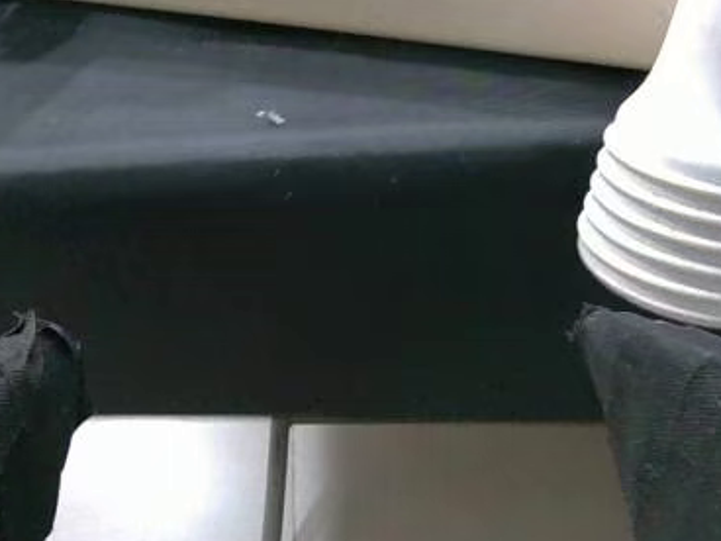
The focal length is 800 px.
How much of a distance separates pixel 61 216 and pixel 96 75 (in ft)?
0.188

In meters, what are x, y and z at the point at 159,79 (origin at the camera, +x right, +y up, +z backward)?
(-0.063, 0.060, -0.247)

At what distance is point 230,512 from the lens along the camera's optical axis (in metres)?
0.850

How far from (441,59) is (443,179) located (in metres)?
0.053

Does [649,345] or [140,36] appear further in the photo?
[140,36]

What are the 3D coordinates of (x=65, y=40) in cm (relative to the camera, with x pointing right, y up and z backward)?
(-10.3, 8.0, -27.0)

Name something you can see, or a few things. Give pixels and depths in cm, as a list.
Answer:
- thin metal table leg [273, 528]: 80.3 cm

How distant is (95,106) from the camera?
237mm

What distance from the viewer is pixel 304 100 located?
0.763ft

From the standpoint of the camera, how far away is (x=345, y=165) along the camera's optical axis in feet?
0.703

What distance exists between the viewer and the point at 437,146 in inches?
8.38

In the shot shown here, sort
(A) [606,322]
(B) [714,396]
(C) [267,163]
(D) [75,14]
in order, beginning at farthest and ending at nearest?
(D) [75,14] > (C) [267,163] > (A) [606,322] > (B) [714,396]

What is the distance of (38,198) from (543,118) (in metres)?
0.139

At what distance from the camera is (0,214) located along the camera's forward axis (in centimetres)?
21.9

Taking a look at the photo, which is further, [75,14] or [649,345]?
[75,14]

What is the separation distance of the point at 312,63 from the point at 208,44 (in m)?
0.039

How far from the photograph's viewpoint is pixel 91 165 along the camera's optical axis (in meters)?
0.217

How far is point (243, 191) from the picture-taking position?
0.216 metres
